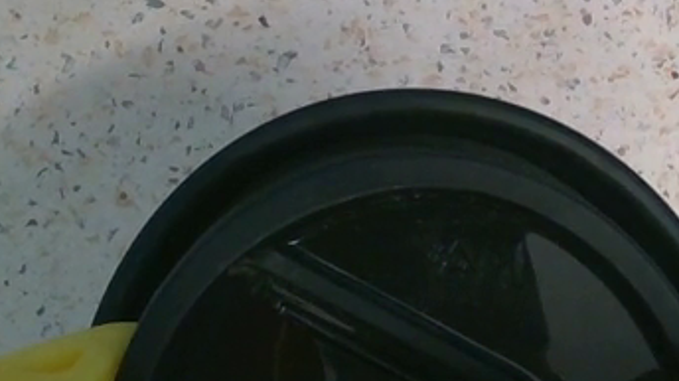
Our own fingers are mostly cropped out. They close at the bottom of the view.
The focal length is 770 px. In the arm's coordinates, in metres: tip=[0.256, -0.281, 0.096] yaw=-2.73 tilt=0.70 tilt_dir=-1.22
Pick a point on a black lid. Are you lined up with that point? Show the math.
Black lid: pixel (415, 291)
Going straight down, the gripper lands at: (424, 372)
Offset right in the image ≈ -0.001 m
Offset up in the image ≈ 0.009 m
Image right, in the arm's axes = (cos(yaw), sin(yaw)) = (cos(-2.73), sin(-2.73)) = (-0.916, -0.400)
Image up, in the arm's axes = (-sin(yaw), cos(yaw)) = (0.400, -0.916)
Move = offset right × image right + offset up × image up = -0.001 × (-0.916, -0.400) + 0.009 × (0.400, -0.916) = (0.005, -0.008) m
Goal = tip + move = (0.256, -0.281) + (0.005, -0.008) = (0.261, -0.289) m
Length of the move = √(0.005² + (-0.008)²) = 0.009 m
Lined up (within 0.02 m)? 0.009 < 0.02, so yes
